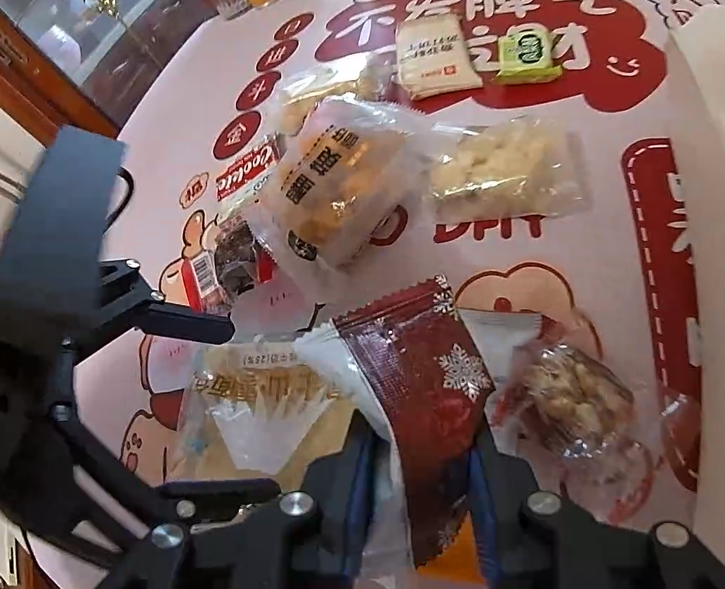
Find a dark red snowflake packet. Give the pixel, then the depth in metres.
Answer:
(423, 396), 0.098 metres

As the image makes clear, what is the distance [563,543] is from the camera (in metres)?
0.060

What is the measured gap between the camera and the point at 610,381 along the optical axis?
14.9 cm

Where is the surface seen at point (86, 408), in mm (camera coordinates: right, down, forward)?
(-255, 98, 322)

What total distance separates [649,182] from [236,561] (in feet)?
0.846

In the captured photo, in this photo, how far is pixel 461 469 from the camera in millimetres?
98

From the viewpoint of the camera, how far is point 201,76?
1.655ft

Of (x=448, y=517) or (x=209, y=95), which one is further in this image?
(x=209, y=95)

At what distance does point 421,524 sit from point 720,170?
164 mm

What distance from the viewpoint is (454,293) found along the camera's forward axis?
224 millimetres

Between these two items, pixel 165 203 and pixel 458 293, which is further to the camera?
pixel 165 203

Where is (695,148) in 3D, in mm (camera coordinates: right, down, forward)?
(154, -72, 148)

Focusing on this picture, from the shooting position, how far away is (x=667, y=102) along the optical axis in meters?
0.215

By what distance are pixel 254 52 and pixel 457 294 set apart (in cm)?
43.5

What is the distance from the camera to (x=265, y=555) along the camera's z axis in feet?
0.206

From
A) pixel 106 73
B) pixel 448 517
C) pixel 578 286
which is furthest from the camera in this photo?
pixel 106 73

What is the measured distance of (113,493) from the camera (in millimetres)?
123

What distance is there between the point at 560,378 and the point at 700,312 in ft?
0.284
